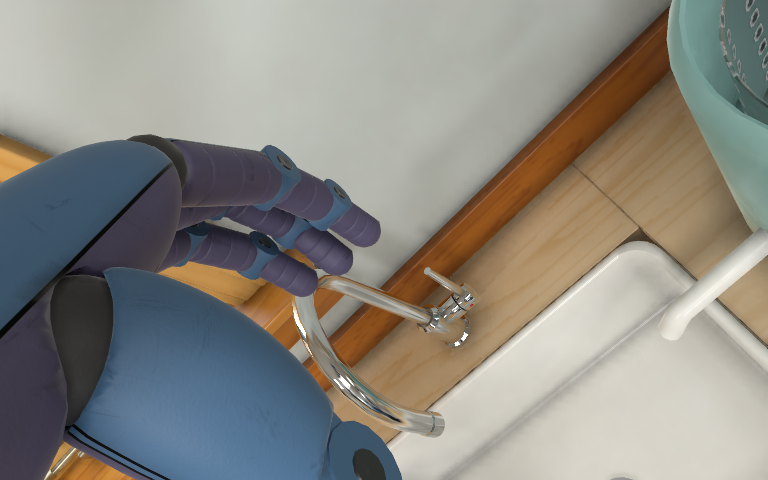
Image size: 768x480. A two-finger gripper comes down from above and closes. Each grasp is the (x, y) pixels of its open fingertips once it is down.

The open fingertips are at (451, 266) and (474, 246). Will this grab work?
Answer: No

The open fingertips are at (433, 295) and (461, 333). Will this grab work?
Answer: Yes

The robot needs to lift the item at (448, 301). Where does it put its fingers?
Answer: [[408, 307], [448, 273]]

